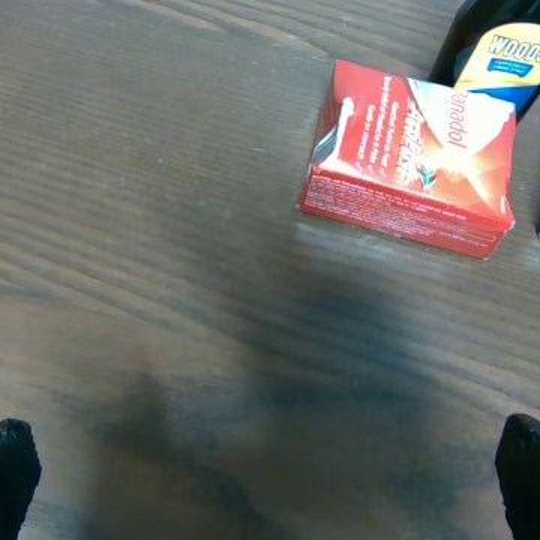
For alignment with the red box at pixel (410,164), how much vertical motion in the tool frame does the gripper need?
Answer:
2.4 centimeters up
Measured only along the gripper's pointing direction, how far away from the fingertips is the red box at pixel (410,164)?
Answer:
~12.8 centimeters
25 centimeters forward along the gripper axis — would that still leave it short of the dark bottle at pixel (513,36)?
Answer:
Nope
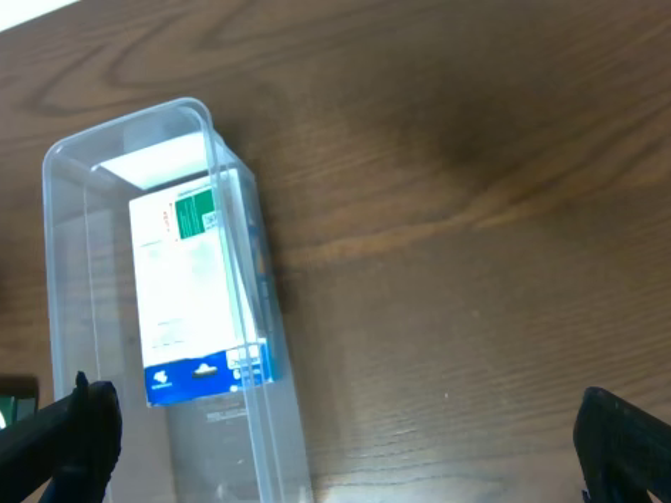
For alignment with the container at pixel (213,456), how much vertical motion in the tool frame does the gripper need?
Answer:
22.4 centimeters down
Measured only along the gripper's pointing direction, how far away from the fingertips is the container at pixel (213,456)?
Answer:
~19.0 centimeters
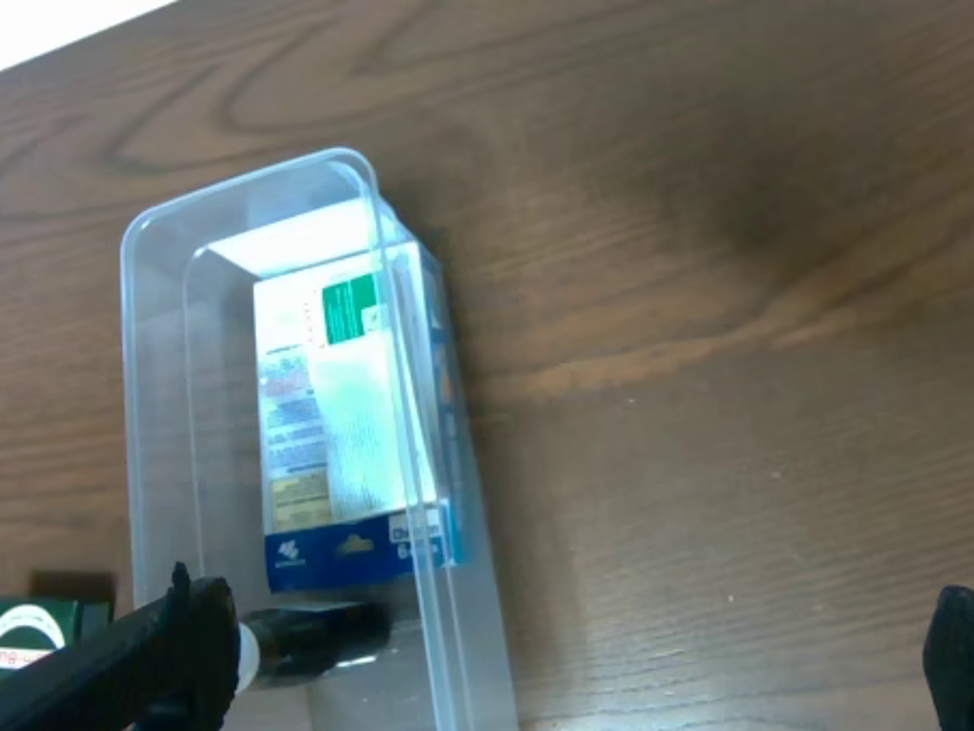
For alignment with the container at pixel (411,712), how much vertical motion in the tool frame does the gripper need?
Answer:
22.9 centimeters down
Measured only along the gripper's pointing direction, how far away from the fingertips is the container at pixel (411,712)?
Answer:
~18.1 centimeters
